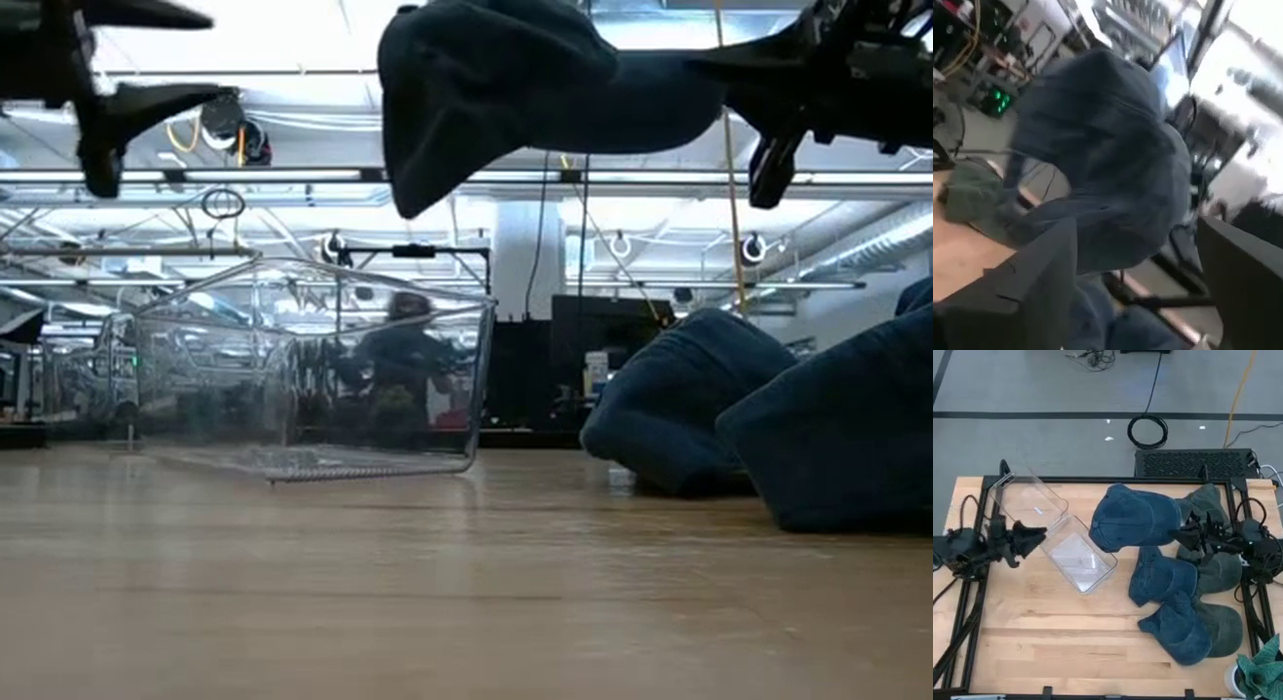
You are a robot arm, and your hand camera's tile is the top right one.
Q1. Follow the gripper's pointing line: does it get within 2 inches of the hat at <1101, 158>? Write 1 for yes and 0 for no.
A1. 1

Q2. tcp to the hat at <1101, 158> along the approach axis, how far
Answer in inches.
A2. 5.6 inches

